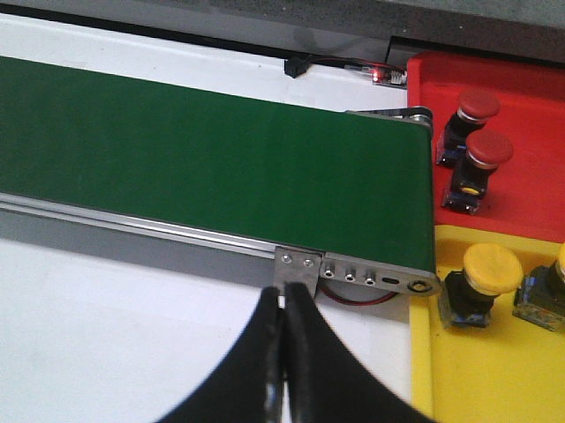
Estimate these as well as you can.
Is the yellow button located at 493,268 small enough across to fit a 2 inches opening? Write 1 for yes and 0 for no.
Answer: 1
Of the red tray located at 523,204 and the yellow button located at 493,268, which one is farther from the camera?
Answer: red tray
